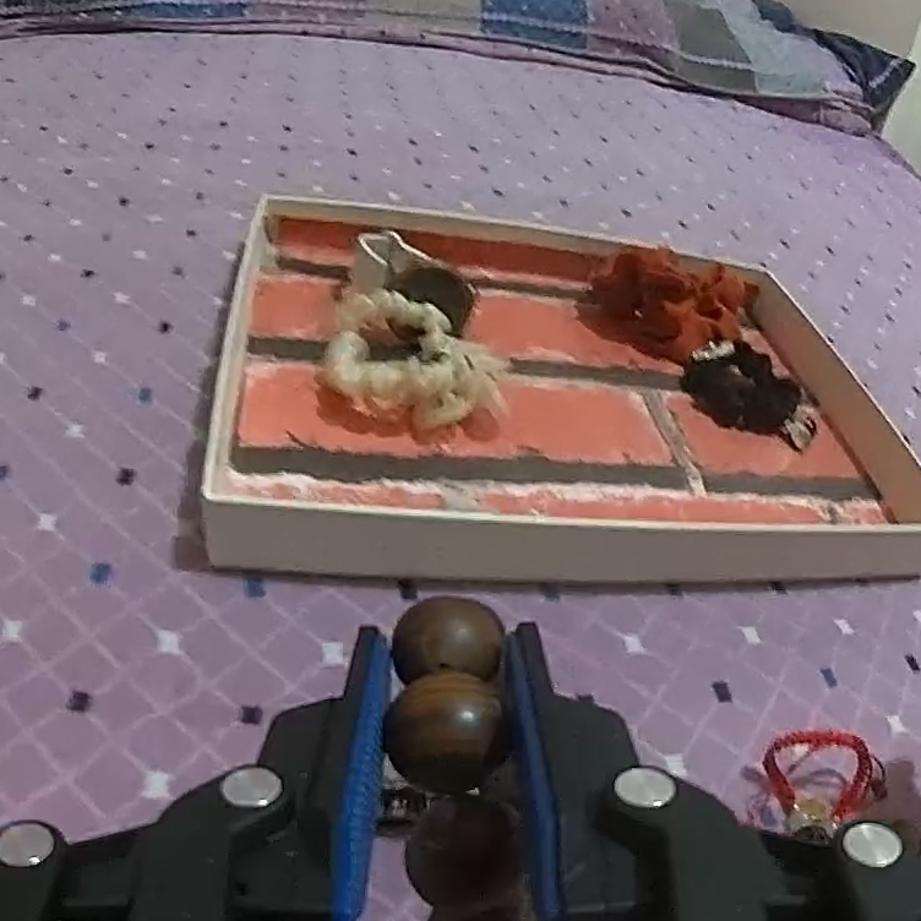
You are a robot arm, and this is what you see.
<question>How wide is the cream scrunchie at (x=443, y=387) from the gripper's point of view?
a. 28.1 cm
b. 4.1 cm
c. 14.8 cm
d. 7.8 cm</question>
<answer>d</answer>
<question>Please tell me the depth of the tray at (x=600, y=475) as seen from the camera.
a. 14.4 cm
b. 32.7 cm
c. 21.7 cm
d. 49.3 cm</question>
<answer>b</answer>
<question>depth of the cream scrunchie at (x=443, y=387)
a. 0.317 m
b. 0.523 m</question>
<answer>a</answer>
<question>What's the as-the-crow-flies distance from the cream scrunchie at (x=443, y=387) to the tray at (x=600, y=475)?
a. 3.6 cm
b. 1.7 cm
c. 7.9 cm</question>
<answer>c</answer>
